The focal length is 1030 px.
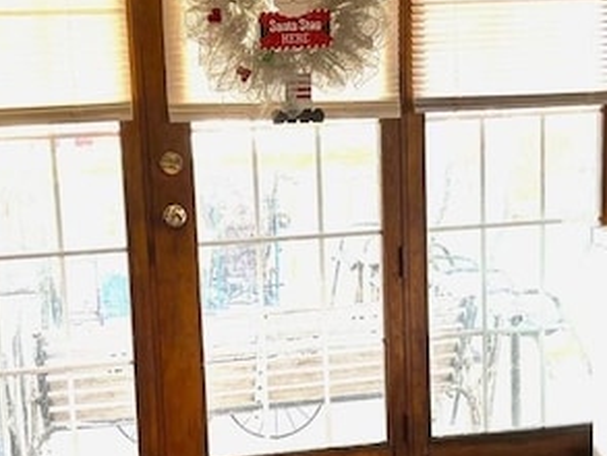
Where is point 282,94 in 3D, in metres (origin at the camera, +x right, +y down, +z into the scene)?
(-0.06, -0.36, 2.80)

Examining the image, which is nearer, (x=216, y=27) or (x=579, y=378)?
(x=216, y=27)

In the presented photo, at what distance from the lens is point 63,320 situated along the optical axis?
2877 millimetres

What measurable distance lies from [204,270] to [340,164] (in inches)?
19.5

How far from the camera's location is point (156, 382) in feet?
9.65

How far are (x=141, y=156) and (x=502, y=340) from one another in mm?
1234

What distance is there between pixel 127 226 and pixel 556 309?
133cm

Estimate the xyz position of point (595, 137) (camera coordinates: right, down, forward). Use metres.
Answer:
(0.87, -0.27, 3.09)

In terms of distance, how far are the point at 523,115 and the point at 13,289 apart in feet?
5.05

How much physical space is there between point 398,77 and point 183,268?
0.81 metres

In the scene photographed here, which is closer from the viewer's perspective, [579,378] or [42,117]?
[42,117]

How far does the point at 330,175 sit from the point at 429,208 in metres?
0.32

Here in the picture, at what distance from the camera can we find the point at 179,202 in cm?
287

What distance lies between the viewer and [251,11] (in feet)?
8.99

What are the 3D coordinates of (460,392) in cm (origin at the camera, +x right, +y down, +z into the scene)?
(48, 51, 317)

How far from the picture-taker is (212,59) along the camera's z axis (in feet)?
9.02

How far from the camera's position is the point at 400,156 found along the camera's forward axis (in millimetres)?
2974

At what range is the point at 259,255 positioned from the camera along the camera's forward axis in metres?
2.95

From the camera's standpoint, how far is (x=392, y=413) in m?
3.11

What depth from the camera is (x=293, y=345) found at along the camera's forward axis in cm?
302
